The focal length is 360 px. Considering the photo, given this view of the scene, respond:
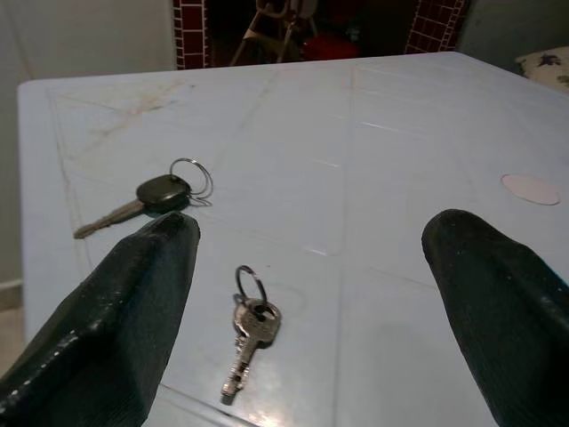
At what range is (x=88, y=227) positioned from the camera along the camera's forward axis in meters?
0.225

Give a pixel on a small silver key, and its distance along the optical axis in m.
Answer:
[247, 328], 0.179 m

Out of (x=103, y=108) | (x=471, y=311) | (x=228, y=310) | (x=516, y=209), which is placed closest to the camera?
(x=471, y=311)

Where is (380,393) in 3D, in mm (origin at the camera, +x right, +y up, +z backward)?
(43, -84, -162)

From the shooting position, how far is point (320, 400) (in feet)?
0.517

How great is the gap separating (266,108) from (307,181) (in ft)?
0.487

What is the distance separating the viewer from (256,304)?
0.189 m

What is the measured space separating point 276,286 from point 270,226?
0.171 feet

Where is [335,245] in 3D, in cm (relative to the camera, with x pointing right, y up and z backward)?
(3.4, -2.5, -23.7)

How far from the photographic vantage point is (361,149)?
35.3 centimetres

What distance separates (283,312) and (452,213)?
0.393ft

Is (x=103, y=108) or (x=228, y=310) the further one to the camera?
(x=103, y=108)

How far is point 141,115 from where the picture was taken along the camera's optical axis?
1.191 feet

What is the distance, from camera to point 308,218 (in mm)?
258

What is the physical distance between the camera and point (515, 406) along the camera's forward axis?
67 millimetres

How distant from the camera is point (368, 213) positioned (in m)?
0.269

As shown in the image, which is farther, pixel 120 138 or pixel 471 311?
pixel 120 138
